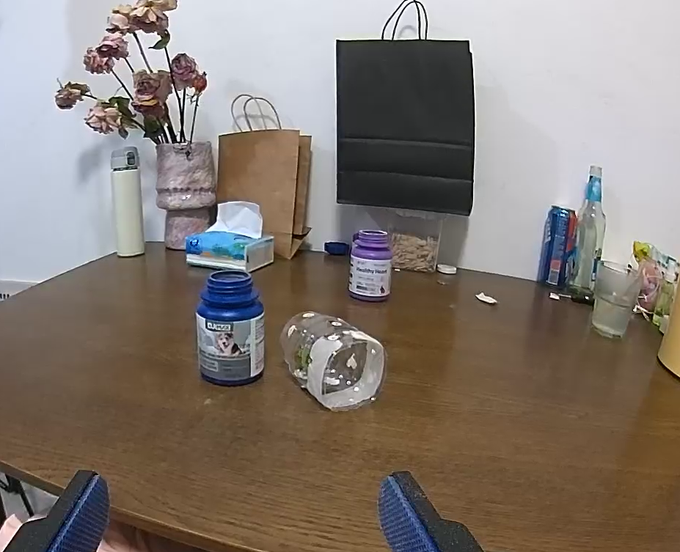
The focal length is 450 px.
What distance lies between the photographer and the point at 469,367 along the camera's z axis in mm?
489

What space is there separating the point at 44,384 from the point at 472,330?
1.739 feet

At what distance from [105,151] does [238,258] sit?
583 mm

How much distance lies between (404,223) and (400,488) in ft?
2.565

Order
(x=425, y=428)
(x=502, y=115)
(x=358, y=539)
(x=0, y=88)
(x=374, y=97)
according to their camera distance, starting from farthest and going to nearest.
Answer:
(x=0, y=88) → (x=502, y=115) → (x=374, y=97) → (x=425, y=428) → (x=358, y=539)

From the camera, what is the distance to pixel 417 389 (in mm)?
430

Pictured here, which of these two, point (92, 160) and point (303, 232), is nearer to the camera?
point (303, 232)

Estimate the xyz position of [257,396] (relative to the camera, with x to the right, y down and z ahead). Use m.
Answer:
(-0.074, 0.108, 0.391)

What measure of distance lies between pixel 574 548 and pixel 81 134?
1.292 metres

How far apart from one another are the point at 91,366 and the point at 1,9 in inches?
53.50

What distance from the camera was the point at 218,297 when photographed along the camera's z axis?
388 millimetres

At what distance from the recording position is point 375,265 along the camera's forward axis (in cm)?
66.1

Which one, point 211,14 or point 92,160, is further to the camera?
point 92,160

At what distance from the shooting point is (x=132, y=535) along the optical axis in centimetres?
33.1

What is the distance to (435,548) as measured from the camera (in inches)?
3.08

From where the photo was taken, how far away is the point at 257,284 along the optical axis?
73.0 centimetres

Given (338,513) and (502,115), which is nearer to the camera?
(338,513)

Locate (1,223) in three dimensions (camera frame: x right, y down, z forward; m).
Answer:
(-1.064, -0.221, 1.154)

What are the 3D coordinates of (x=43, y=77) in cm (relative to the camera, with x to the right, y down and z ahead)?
(-79.0, -61.9, 100.0)

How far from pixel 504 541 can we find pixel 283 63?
94.2 cm

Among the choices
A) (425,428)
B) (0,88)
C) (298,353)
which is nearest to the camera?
(425,428)

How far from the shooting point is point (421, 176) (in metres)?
0.800

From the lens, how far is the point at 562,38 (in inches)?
30.85
